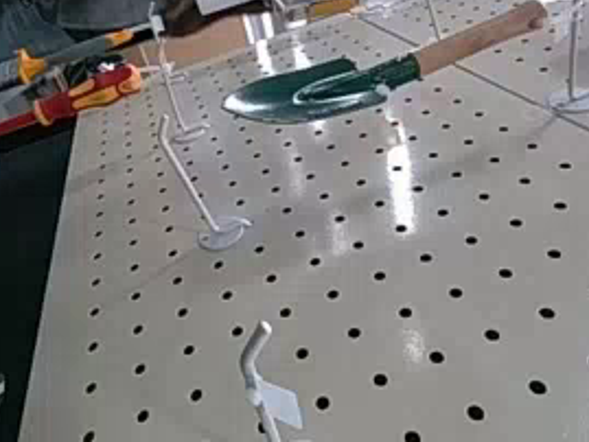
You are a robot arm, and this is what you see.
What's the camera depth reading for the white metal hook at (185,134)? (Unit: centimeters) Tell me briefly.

The camera is 49 centimetres from the white metal hook at (185,134).

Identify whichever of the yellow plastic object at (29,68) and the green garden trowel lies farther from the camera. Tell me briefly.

The yellow plastic object is more distant.

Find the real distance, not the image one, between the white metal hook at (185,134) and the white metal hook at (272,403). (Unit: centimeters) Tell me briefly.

Approximately 37 centimetres.

